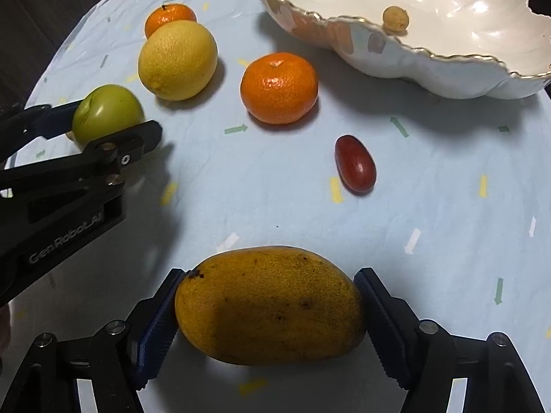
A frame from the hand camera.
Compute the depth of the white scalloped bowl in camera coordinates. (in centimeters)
Approximately 17.1 cm.
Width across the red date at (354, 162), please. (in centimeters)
My estimate is 1.9 cm.
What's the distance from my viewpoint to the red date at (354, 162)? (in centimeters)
Roughly 13.4 cm from the viewpoint.
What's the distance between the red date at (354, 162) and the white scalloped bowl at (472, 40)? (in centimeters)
approx 20.0 cm
